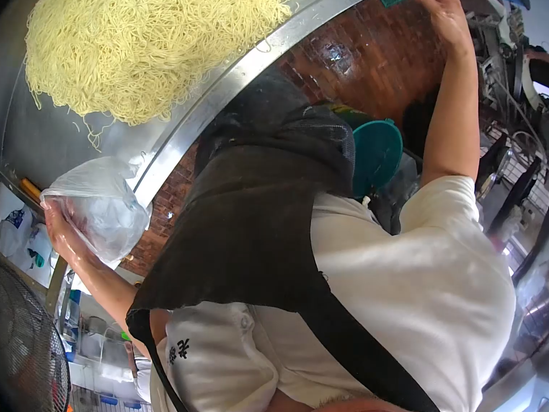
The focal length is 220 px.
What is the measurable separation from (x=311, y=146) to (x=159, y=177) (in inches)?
14.23

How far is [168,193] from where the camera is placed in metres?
0.50

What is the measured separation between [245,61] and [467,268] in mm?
485

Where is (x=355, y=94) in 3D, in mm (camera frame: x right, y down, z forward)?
(543, -765, 1308)

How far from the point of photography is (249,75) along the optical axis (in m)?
0.40

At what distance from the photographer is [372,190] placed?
116.3 cm

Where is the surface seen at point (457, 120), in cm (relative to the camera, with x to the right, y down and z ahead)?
(27.8, -13.3, 23.6)

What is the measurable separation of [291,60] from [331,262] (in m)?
1.29

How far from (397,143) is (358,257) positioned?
3.458 ft

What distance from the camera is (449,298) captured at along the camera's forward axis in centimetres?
11.5

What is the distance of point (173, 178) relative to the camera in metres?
0.49

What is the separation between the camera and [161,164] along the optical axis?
18.56 inches

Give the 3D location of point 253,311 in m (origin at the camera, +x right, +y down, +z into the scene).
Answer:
(-0.018, 0.089, 0.172)

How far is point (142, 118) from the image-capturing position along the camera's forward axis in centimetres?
40.8

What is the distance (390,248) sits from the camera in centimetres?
15.8

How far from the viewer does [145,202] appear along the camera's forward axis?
1.653 ft
